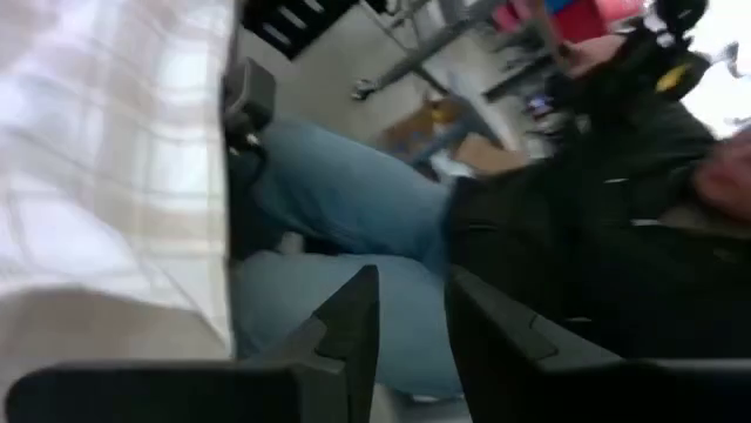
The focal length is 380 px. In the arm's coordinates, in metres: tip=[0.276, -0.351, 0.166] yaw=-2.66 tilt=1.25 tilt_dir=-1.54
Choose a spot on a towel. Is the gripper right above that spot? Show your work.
Towel: at (106, 176)
Where the gripper would land: (139, 378)
Gap right in the picture ~ -0.057 m
Gap up in the picture ~ 0.094 m
Picture right, in the arm's axes = (cos(yaw), sin(yaw)) = (cos(-2.66), sin(-2.66)) = (-0.886, -0.463)
Picture up, in the arm's axes = (-sin(yaw), cos(yaw)) = (0.463, -0.886)
Move = gap right * picture right + gap up * picture up = -0.057 * (-0.886, -0.463) + 0.094 * (0.463, -0.886) = (0.094, -0.057) m
New position = tip + move = (0.276, -0.351) + (0.094, -0.057) = (0.370, -0.408) m
Distance to move = sqrt(0.094**2 + (-0.057)**2) = 0.110 m
Lined up (within 0.02 m)? 0.110 >= 0.02, so no
